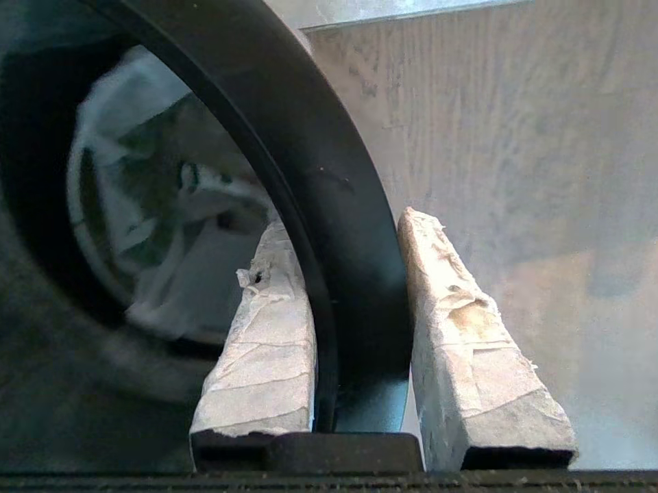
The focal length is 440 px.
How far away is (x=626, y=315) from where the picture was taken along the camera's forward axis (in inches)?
29.73

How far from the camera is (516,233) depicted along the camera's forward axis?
0.684 m

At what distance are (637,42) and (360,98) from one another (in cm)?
41.2

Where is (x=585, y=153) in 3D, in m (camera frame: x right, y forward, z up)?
(0.386, 0.669, 0.141)

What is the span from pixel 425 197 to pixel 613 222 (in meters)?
0.322

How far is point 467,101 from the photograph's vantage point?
0.620 m

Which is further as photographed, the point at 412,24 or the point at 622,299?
the point at 622,299

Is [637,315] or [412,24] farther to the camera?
[637,315]

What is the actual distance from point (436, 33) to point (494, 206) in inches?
10.18

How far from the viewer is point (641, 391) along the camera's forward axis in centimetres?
80.2

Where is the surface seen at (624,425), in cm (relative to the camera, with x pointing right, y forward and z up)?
(54.5, 81.6, -33.1)

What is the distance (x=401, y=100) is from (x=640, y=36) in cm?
36.1

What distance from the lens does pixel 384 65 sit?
1.938 feet

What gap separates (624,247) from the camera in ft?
2.379

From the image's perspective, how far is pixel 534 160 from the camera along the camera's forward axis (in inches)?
25.91

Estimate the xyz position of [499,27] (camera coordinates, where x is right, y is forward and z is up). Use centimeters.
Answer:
(22.9, 59.7, 29.5)

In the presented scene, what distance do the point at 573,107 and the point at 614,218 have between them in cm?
19.7

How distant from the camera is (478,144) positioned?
63.8 centimetres

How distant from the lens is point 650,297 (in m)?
0.752

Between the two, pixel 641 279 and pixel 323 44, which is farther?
pixel 641 279

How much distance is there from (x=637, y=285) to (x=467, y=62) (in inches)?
18.75
